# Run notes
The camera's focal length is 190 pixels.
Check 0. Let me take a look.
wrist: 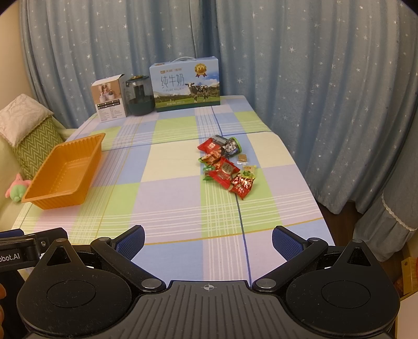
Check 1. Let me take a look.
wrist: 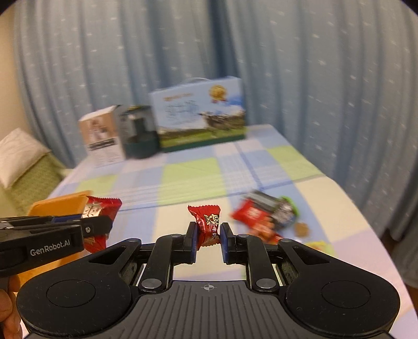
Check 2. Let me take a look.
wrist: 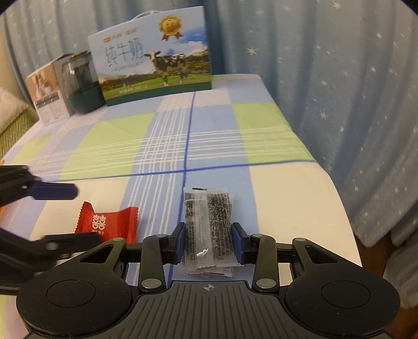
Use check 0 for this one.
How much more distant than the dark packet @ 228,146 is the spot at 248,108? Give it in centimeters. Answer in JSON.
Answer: {"value_cm": 26.9}
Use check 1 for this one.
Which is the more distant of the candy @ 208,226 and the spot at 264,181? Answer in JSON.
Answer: {"value": "spot at 264,181"}
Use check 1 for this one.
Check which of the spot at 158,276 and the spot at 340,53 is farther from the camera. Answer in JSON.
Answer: {"value": "spot at 340,53"}
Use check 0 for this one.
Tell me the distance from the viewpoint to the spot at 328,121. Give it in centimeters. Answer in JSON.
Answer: {"value_cm": 95.1}
